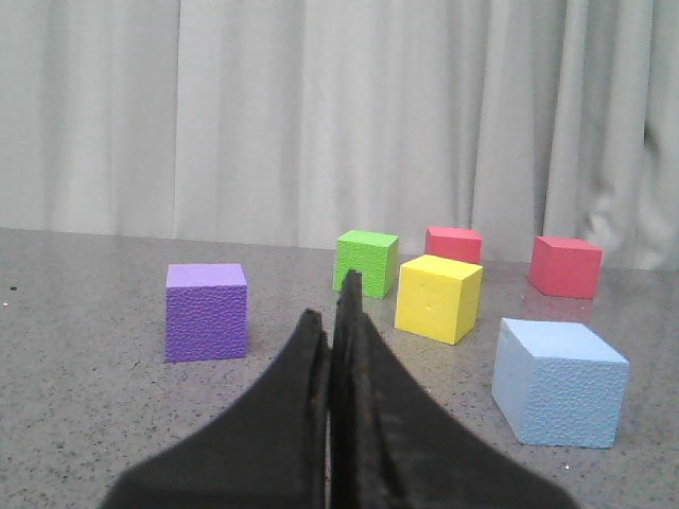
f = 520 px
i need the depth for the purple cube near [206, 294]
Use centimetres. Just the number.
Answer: 39.5
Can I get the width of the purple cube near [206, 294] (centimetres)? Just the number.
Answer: 5.9
